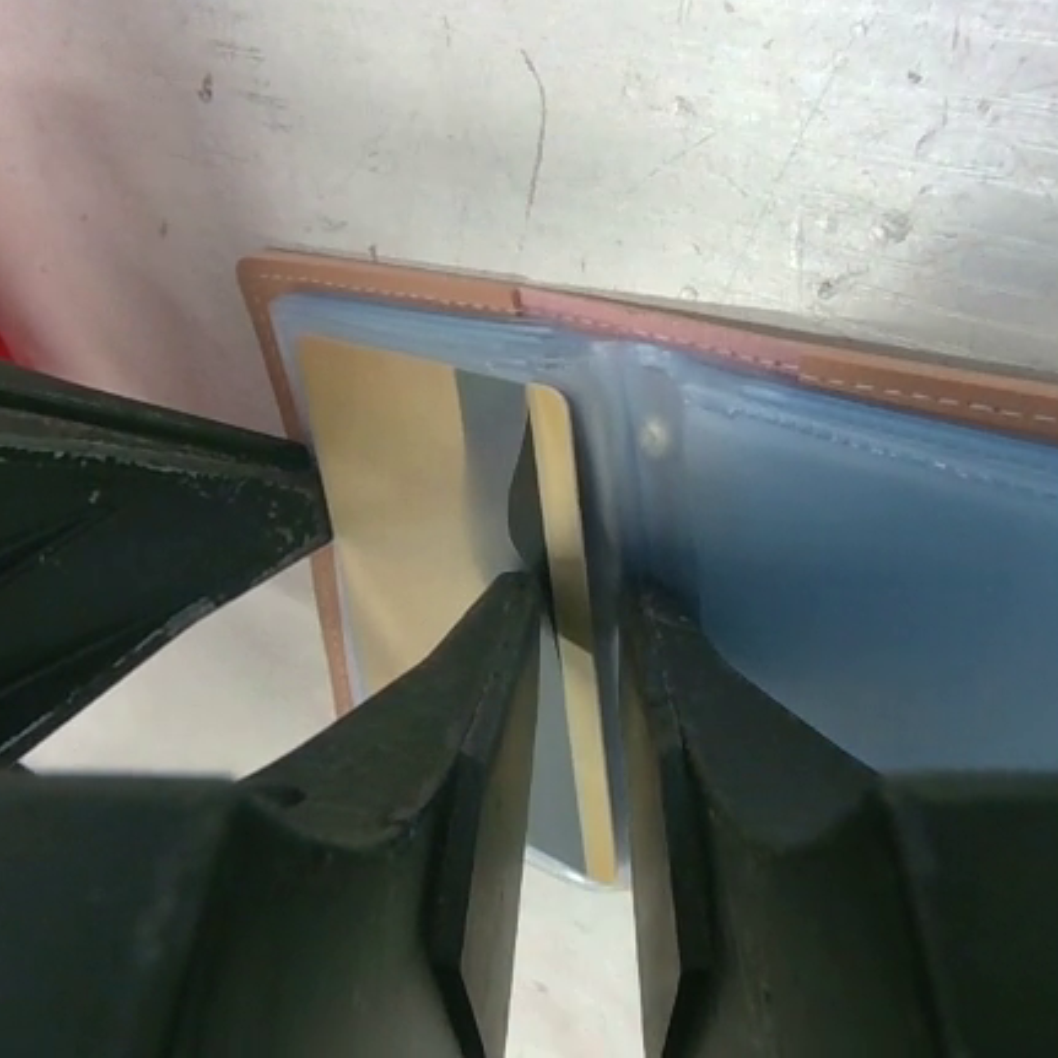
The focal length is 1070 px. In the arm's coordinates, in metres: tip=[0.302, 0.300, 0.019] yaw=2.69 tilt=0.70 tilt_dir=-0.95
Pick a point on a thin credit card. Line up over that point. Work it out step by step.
Thin credit card: at (440, 443)
Where the gripper would land: (580, 591)
Error right in the image ≈ -0.026 m
Error up in the image ≈ 0.014 m
Image right, in the arm's axes = (cos(yaw), sin(yaw)) = (cos(2.69), sin(2.69)) = (-0.900, 0.436)
Image up, in the arm's axes = (-sin(yaw), cos(yaw)) = (-0.436, -0.900)
Move = error right × image right + error up × image up = -0.026 × (-0.900, 0.436) + 0.014 × (-0.436, -0.900) = (0.017, -0.024) m
Goal = tip + move = (0.302, 0.300) + (0.017, -0.024) = (0.319, 0.276) m
Distance to move = √(0.017² + (-0.024)²) = 0.029 m
Lined up already (within 0.02 m)? 0.029 ≥ 0.02, so no
